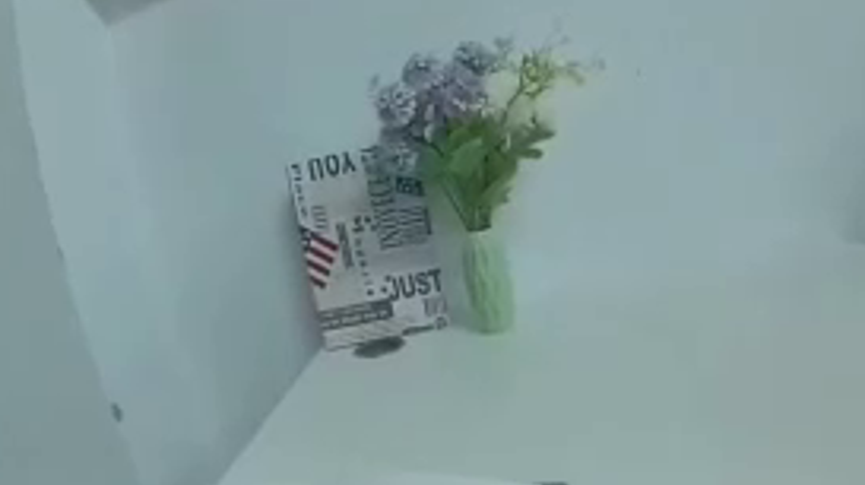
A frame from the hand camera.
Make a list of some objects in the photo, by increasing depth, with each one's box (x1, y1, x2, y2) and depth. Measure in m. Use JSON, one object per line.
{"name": "purple flower bouquet", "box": [371, 38, 593, 235], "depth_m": 0.465}
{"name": "green vase", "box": [463, 228, 516, 333], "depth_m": 0.550}
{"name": "newspaper print board", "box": [288, 146, 447, 349], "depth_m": 0.623}

